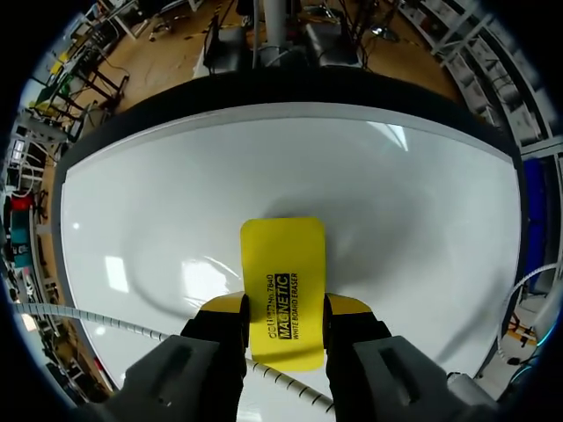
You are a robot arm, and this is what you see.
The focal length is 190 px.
From the viewpoint of this photo, point [241, 61] is 60.6 cm away.
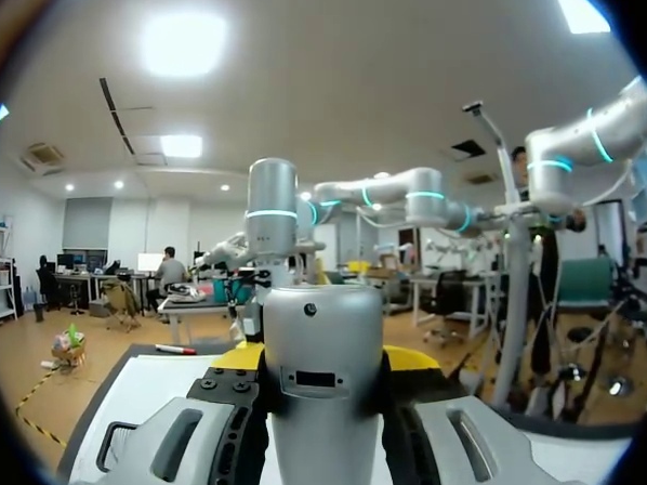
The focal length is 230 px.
From the viewpoint of this photo, point [149, 296] is 311.1 cm away.
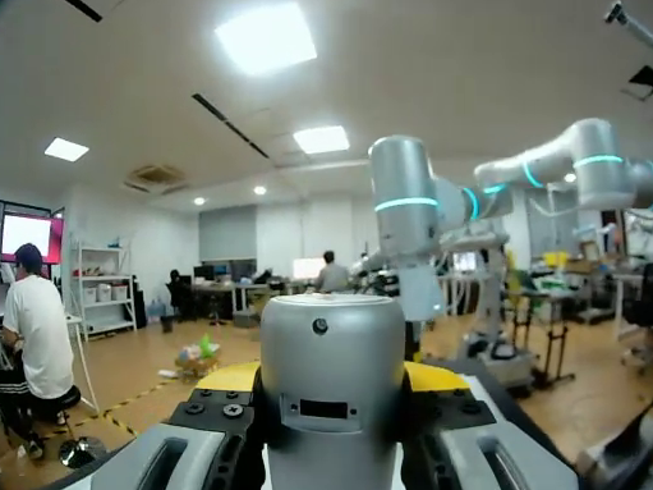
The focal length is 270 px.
From the viewpoint of this photo, point [280, 151] is 355.3 cm away.
